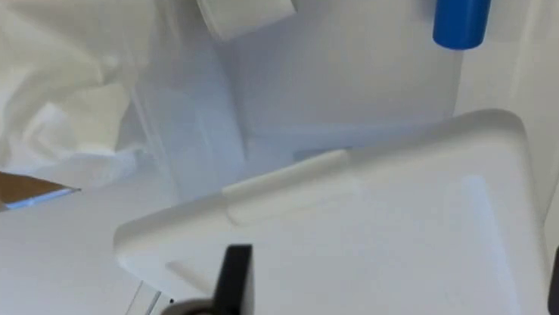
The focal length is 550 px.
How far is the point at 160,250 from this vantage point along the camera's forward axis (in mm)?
266

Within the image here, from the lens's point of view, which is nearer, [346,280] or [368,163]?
[368,163]

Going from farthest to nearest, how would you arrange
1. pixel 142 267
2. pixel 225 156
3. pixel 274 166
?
pixel 274 166 > pixel 225 156 > pixel 142 267

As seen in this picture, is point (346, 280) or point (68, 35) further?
point (346, 280)

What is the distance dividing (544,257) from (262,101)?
20.5 cm

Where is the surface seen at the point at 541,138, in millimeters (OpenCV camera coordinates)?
(194, -14, 407)

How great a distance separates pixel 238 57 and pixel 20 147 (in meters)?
0.143

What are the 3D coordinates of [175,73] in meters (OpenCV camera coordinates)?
(-0.057, -0.045, 0.311)

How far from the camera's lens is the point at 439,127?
0.764ft

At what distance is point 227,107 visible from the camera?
0.379 metres

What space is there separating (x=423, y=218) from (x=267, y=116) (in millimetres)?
169

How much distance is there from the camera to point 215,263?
274 mm

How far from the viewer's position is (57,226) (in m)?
0.471

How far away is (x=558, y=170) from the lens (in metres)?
0.428

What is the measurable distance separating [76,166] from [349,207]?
19.4 centimetres

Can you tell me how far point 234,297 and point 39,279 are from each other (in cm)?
45.2

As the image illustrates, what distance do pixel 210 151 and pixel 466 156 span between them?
0.603ft

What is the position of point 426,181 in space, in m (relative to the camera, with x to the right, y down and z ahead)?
(0.064, 0.011, 0.241)

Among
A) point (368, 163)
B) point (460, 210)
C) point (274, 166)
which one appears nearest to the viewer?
point (368, 163)

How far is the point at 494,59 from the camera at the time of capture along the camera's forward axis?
367 mm

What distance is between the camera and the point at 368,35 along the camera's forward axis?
358 mm

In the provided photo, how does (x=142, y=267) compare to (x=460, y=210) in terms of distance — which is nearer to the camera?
(x=460, y=210)

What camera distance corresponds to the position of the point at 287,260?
27.4 centimetres
